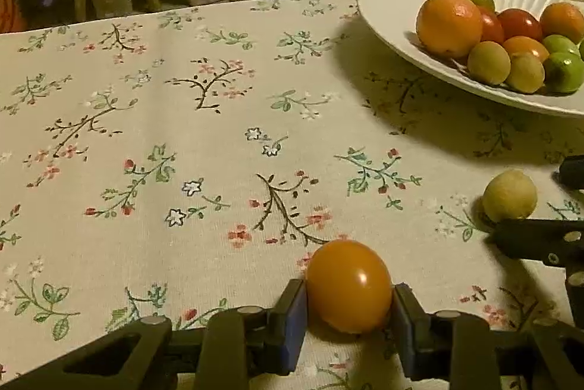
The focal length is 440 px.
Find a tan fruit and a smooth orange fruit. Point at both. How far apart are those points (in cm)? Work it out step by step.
Tan fruit: at (509, 196), depth ≈ 18.8 cm
Smooth orange fruit: at (348, 287), depth ≈ 14.1 cm
Difference across the image ≈ 7.7 cm
Depth difference = 18.8 - 14.1 = 4.7 cm
Straight-line distance = √(difference across the image² + depth difference²) = √(7.7² + 4.7²) = 9.0 cm
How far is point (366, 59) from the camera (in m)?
0.28
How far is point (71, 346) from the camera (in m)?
0.14
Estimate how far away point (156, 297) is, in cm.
15.7
